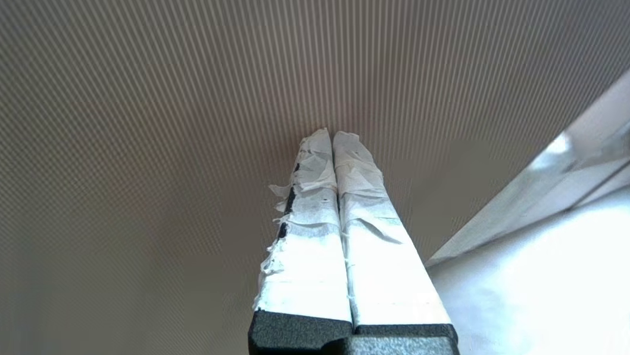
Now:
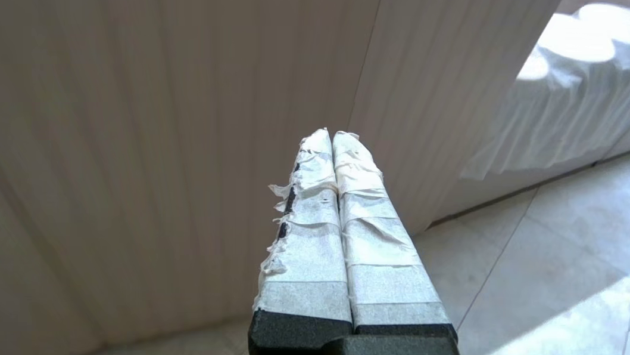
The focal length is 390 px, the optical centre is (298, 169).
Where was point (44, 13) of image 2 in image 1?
out of view
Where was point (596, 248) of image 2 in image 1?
[477, 338]
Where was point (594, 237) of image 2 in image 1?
[475, 326]
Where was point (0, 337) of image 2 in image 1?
out of view
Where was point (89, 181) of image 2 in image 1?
out of view
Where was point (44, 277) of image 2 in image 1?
out of view
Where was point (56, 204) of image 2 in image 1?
out of view
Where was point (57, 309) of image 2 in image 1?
out of view
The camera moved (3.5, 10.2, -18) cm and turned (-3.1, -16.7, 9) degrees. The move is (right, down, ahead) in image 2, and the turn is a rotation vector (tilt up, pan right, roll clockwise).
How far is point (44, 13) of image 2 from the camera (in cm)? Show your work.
Match in image 1: out of view, so can't triangulate
Estimated depth ≈ 32.2 cm
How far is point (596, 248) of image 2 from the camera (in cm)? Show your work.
Match in image 1: (477, 338)
Lens distortion: small
Without the rotation = (477, 338) rotated by (3.1, 16.7, -9) degrees = (665, 302)
Parallax in x = 665 - 596 = 69 px
Pixels from centre = 665 - 298 = 367 px
Depth = (focal length * move right - pixels from centre * move ahead) / parallax = (390 * 3.5 - 367 * (-18)) / 69 = (1365 - (-6606)) / 69 = 7971 / 69 = 115.5 cm
